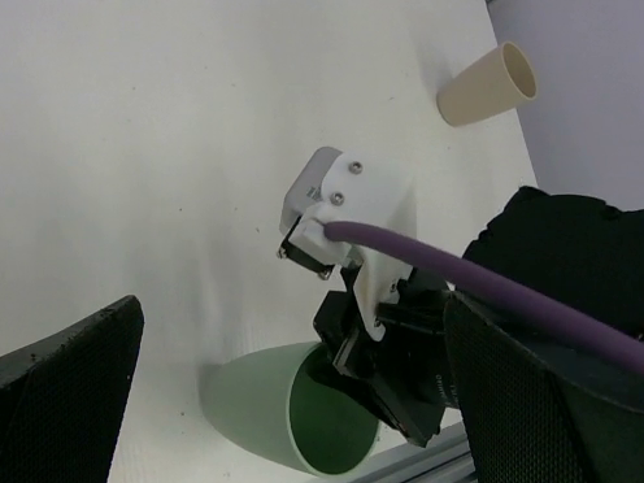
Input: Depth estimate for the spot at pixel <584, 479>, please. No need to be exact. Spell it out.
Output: Seven centimetres
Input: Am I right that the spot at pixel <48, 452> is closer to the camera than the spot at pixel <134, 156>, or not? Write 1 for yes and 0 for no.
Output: 1
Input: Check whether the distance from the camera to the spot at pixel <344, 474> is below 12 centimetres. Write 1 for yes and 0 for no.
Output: 0
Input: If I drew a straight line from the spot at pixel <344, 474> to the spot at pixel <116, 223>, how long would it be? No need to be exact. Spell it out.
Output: Twenty-two centimetres
